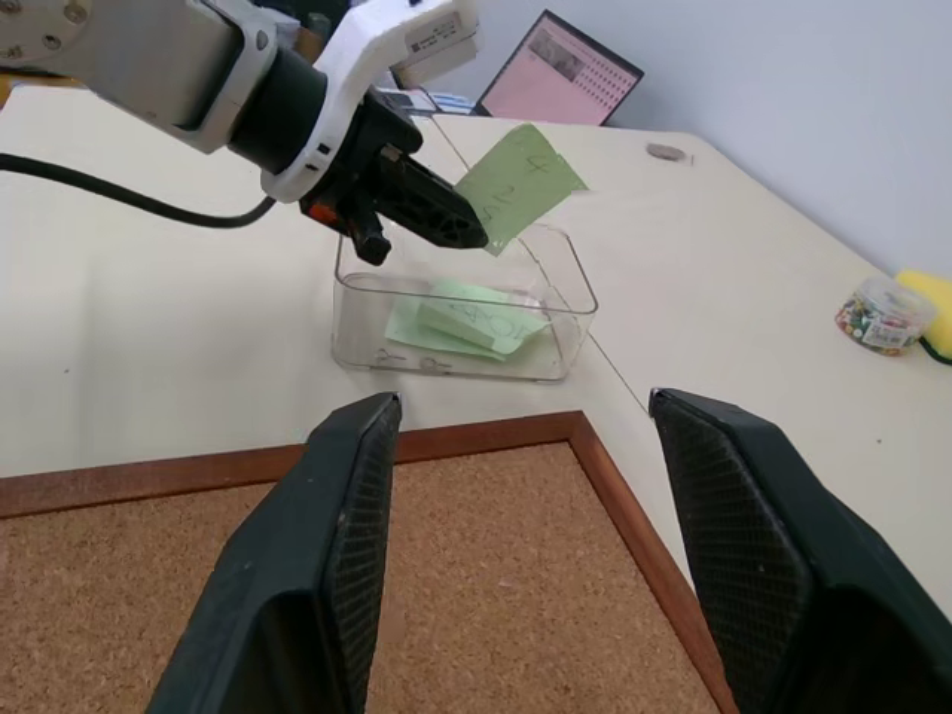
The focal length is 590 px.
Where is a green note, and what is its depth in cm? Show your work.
Position in the image: (521, 179)
Edges: (476, 213), (557, 154)
Size in pixels = sqrt((557 - 476)^2 + (213 - 154)^2) = 100 px
True size: about 5.4 cm
Distance from the camera = focal length * true size / size in pixels = 590 * 5.4 / 100 = 31.9 cm
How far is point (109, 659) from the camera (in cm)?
18.7
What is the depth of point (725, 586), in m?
0.074
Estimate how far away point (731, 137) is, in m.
0.778
